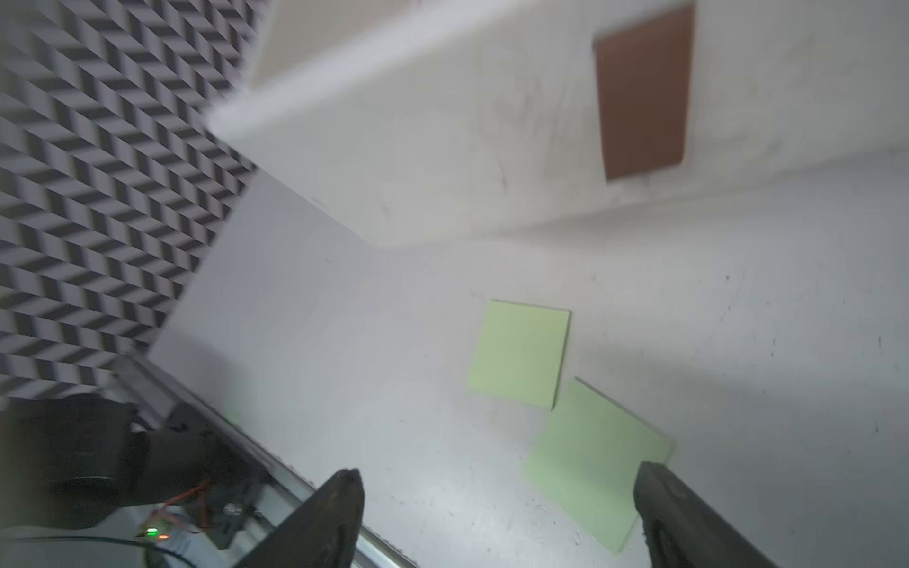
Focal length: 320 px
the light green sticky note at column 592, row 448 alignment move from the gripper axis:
right 8.3 centimeters; down 10.6 centimeters
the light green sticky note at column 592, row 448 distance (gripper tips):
16.6 centimeters
